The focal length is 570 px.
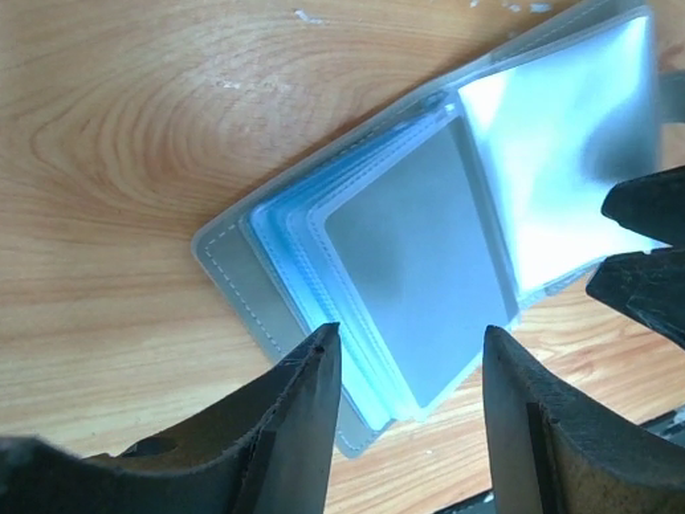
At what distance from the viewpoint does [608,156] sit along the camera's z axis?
19.6 centimetres

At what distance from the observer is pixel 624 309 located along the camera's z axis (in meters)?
0.156

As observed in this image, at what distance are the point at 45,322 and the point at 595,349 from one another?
23.1 cm

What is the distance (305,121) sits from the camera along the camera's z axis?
155 millimetres

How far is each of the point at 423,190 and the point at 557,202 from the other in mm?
60

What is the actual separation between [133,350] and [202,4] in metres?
0.088

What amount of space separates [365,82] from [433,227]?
0.047 meters

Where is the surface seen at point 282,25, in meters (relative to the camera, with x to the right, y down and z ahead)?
(-0.014, -0.056, 0.143)

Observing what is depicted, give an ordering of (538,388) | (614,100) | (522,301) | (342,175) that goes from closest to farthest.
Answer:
(538,388)
(342,175)
(614,100)
(522,301)

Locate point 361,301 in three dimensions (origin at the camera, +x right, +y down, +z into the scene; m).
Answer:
(0.006, 0.013, 0.168)

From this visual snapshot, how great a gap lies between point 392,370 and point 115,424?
8.2cm

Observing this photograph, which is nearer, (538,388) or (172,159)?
(538,388)

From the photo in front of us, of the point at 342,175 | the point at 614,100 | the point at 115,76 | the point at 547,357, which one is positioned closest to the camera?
the point at 115,76

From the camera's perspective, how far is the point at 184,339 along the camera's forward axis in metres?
0.164

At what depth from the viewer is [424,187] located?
0.167 m

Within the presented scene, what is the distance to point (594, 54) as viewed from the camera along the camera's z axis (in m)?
0.176

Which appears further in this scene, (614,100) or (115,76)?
(614,100)

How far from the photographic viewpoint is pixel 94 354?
0.506 ft

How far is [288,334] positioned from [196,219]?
0.150 feet

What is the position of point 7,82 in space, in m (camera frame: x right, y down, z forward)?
(-0.067, -0.035, 0.124)

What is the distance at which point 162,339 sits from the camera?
0.161 m

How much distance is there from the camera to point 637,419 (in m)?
0.320

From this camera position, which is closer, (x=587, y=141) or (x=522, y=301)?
(x=587, y=141)
